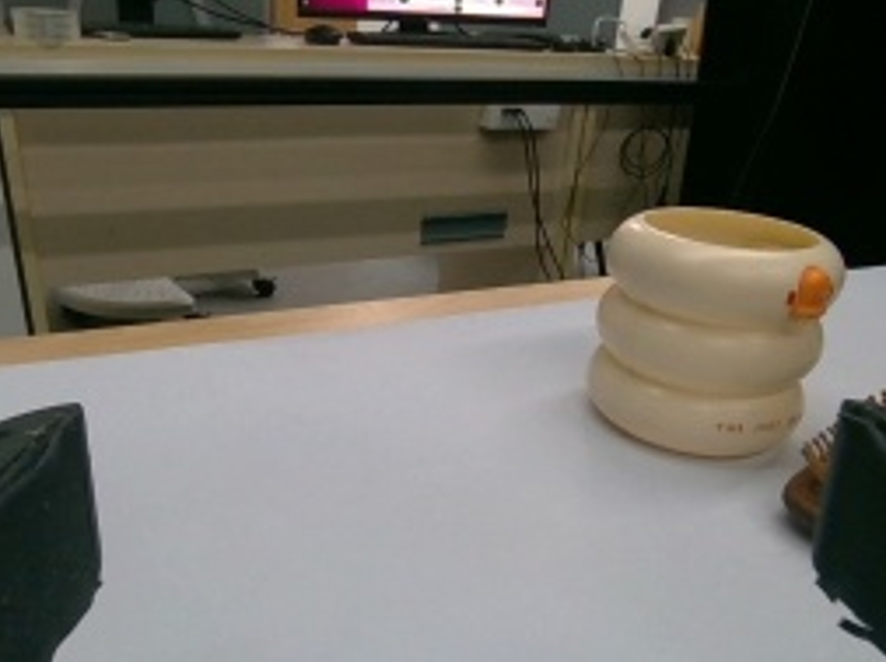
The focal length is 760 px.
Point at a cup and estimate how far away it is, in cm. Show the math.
Location: (712, 331)
Opposite edges: (596, 315), (821, 350)
Size in pixels = √((821 − 596)² + (350 − 315)²) = 228 px
Actual size ≈ 10.4 cm
Depth = focal length × actual size / size in pixels = 760 × 10.4 / 228 = 34.7 cm
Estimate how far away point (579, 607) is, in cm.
26.6
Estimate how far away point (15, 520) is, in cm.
7.5
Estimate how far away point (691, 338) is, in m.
0.355
